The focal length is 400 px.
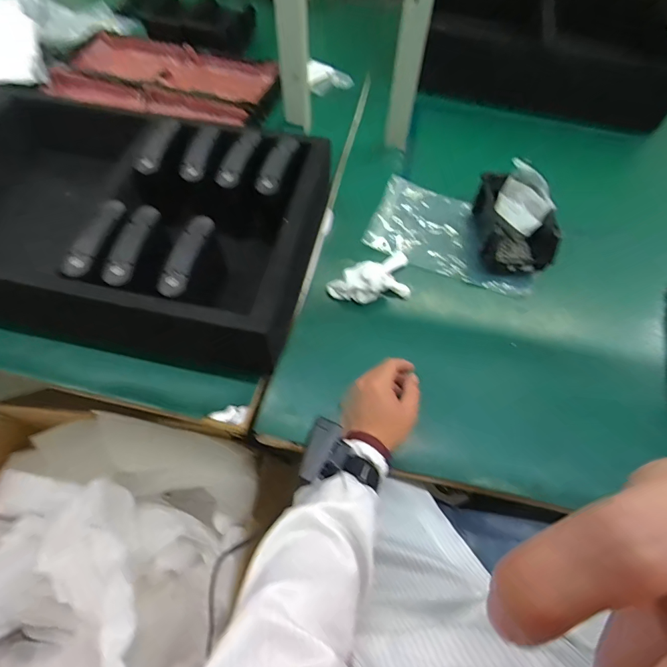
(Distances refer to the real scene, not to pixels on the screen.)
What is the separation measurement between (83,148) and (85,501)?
0.669m

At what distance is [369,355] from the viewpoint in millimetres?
704

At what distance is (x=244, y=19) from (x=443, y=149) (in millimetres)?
660

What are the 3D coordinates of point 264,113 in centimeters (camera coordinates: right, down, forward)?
(-14.5, -46.4, 84.1)

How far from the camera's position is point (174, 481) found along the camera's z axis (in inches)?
33.45

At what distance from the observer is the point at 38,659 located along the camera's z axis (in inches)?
32.01

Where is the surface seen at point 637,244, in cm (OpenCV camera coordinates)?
(64.9, -19.0, 85.3)

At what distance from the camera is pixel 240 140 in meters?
0.613

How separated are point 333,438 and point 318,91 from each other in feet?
2.707

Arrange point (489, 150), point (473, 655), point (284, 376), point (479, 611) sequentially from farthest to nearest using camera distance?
point (489, 150), point (284, 376), point (479, 611), point (473, 655)

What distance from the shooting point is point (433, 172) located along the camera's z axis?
1.336 m

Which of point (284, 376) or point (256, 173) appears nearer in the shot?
point (256, 173)

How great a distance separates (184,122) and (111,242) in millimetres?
260

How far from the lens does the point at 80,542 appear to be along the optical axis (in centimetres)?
75.4

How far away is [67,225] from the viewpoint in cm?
70.7

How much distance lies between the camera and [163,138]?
1.999ft

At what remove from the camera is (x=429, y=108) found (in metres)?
1.224

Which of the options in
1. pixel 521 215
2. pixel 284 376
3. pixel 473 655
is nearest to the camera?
pixel 473 655

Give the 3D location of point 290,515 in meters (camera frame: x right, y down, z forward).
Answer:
(-0.040, 0.169, 0.370)

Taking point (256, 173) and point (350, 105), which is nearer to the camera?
point (256, 173)

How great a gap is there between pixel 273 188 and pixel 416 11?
359 millimetres

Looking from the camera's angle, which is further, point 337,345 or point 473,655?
point 337,345

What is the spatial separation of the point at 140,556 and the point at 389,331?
0.592 meters
